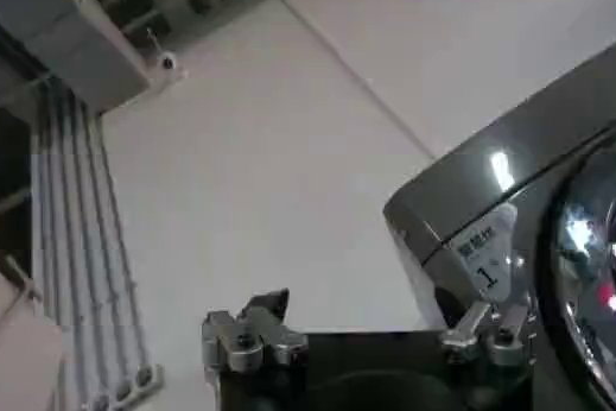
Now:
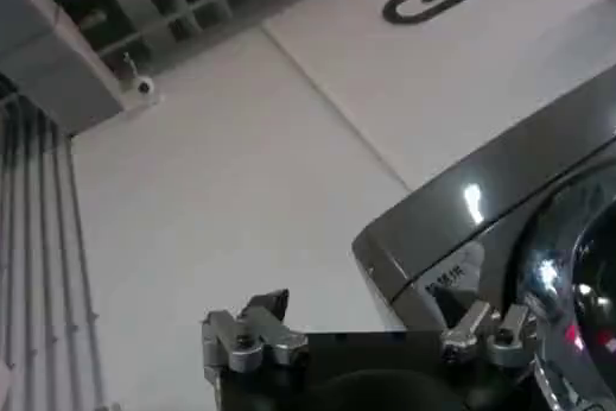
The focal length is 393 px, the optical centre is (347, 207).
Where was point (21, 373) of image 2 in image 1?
[72, 337]
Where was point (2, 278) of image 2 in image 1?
[48, 250]
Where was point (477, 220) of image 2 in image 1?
[508, 182]
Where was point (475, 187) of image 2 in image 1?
[506, 149]
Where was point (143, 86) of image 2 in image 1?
[166, 62]
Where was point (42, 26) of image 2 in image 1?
[67, 4]
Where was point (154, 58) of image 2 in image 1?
[176, 33]
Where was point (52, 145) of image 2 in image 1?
[84, 123]
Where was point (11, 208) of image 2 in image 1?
[50, 185]
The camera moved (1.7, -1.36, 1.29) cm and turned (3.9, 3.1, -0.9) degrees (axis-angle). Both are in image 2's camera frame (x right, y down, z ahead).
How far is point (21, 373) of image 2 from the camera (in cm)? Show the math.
Same point in image 1: (72, 337)
Lens distortion: small
Without the rotation = (72, 337) rotated by (-3.9, -3.1, 0.9) degrees = (29, 369)
Shift in x = 29 − 21 = 8 px, too small to triangulate
Depth ≈ 151.3 cm
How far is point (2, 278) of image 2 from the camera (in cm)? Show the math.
Same point in image 1: (48, 250)
Lens distortion: small
Without the rotation = (48, 250) rotated by (-3.9, -3.1, 0.9) degrees = (9, 275)
Shift in x = 9 − 2 = 7 px, too small to triangulate
Depth ≈ 182.2 cm
